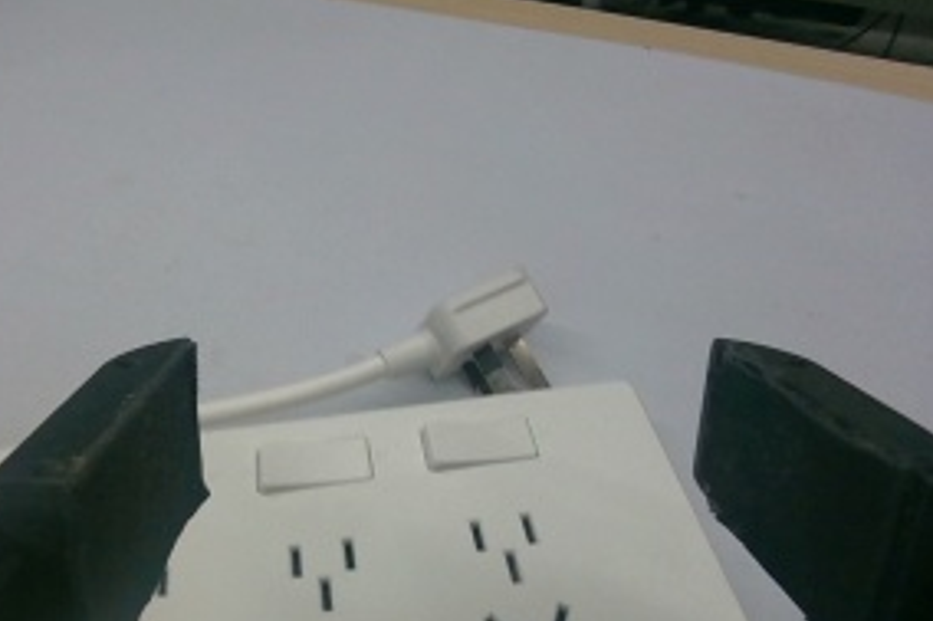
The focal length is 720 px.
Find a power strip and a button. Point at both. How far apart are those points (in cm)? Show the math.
Power strip: pixel (445, 573), depth ≈ 16.0 cm
Button: pixel (300, 464), depth ≈ 17.9 cm
Offset in the image plane ≈ 4.0 cm
Depth offset = 17.9 − 16.0 = 1.9 cm
Total distance = √(offset in the image plane² + depth offset²) = √(4.0² + 1.9²) = 4.4 cm
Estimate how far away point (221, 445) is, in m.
0.185
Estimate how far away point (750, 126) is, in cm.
34.4
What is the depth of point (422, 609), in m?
0.154
